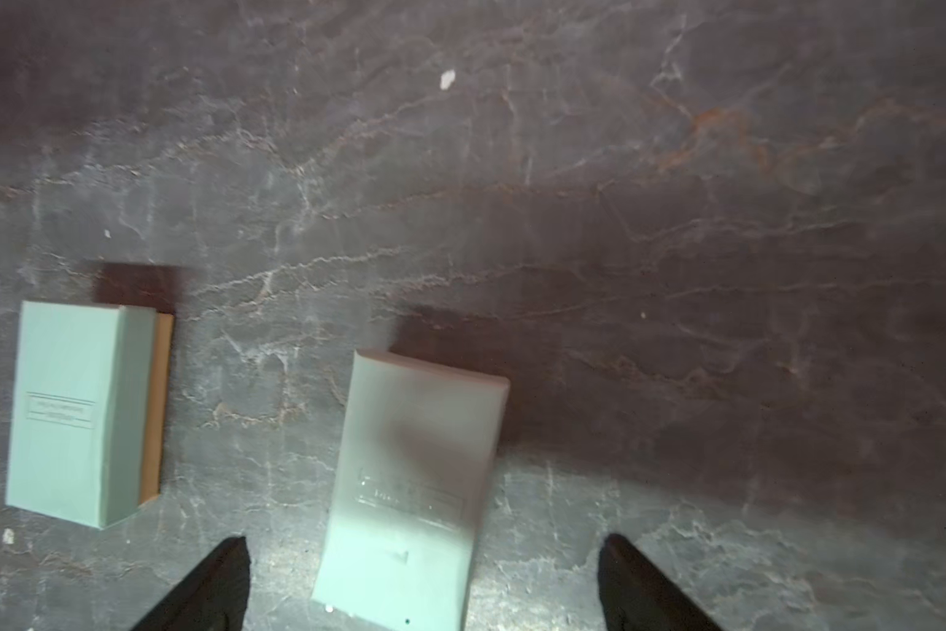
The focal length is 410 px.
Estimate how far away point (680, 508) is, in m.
0.14
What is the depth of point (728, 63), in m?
0.14
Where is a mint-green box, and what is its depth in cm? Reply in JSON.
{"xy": [82, 363], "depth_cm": 16.0}
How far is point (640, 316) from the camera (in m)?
0.14
